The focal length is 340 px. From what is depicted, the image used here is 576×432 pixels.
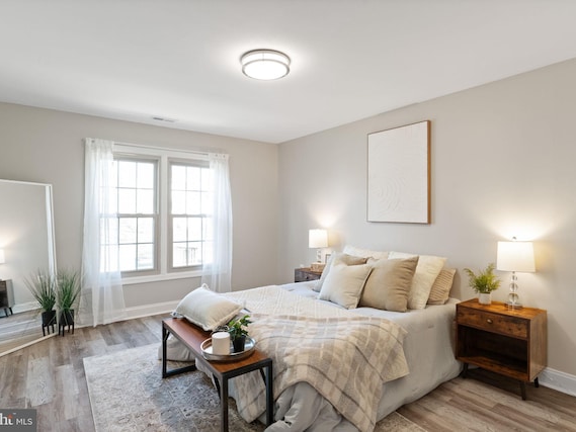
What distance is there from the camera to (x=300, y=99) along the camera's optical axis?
3.47m

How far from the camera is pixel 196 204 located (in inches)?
196

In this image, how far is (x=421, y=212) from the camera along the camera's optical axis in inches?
137

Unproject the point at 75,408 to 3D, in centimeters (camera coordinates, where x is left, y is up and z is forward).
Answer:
(145, -132, 237)

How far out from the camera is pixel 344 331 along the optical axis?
2230 millimetres

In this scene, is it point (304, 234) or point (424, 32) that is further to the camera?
point (304, 234)

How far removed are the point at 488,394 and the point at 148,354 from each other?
9.48 feet

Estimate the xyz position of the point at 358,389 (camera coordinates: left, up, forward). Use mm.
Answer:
(-419, -1023, 2032)

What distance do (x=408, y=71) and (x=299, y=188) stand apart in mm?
2686

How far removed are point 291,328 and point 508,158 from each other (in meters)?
2.28

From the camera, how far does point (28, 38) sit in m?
2.33

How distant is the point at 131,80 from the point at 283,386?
276cm

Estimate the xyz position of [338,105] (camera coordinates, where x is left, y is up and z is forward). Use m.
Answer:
(-0.54, 1.17, 3.65)

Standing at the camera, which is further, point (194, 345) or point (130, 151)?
point (130, 151)

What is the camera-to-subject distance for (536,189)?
2.72 m

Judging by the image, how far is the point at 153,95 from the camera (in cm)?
340

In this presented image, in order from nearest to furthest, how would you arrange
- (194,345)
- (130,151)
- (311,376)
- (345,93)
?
(311,376) < (194,345) < (345,93) < (130,151)

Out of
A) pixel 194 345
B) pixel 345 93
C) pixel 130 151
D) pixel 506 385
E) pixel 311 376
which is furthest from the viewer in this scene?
pixel 130 151

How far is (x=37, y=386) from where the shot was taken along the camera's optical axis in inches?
104

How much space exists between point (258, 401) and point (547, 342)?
2259 mm

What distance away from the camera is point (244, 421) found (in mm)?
2203

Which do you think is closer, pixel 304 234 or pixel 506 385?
pixel 506 385

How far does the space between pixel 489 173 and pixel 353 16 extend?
6.15 ft
